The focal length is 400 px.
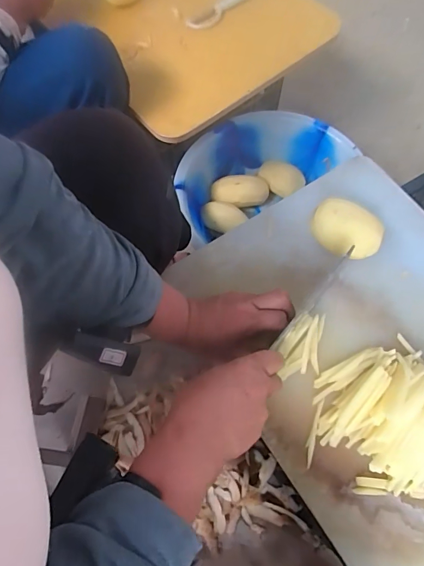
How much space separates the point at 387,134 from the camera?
1.03 metres

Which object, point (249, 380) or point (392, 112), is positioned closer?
point (249, 380)

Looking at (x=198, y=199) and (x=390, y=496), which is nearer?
(x=390, y=496)

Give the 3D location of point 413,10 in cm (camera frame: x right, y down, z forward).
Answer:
(56.7, -76.7, 112.8)

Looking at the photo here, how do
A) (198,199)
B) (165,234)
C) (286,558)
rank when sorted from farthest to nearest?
(198,199), (286,558), (165,234)

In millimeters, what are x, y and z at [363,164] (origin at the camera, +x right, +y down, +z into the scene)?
(217, -169, 571)

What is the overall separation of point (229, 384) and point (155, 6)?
0.68 m

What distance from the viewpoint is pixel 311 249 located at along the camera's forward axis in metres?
0.52

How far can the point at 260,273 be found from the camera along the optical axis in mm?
505

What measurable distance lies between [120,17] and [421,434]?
0.79 meters

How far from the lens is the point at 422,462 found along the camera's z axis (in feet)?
1.34

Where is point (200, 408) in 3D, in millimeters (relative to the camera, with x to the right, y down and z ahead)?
(-9, 101, 318)

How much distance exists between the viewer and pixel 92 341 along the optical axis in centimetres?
35.6

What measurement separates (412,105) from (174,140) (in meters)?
0.76

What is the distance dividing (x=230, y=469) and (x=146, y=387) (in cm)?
20.9

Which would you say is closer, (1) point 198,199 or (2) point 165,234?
(2) point 165,234

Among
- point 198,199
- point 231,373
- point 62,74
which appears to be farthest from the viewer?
point 198,199

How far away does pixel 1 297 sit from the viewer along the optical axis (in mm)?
214

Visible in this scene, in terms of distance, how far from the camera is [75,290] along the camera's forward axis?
0.31m

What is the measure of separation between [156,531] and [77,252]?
19.8 cm

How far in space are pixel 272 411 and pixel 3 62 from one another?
1.915 ft

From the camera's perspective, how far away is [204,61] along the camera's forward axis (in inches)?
25.71

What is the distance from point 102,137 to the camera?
35.5 cm
